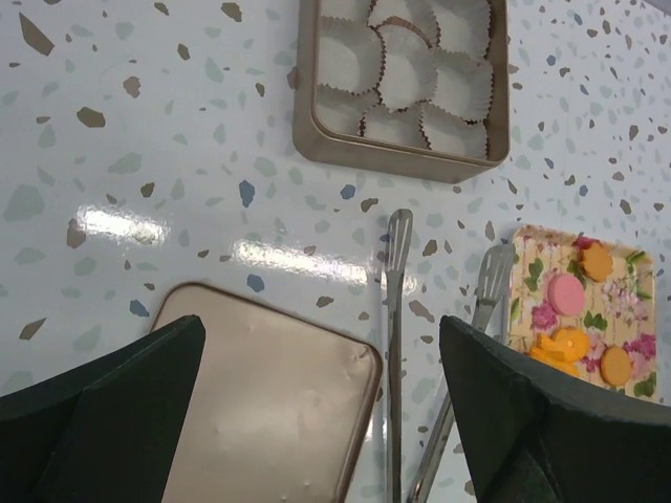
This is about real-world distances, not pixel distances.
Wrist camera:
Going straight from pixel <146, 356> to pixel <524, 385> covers 9.0 centimetres.
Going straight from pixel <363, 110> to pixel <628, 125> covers 38.1 centimetres.
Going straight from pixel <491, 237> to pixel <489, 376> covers 34.0 centimetres.
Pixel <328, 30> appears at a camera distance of 36.2 centimetres.
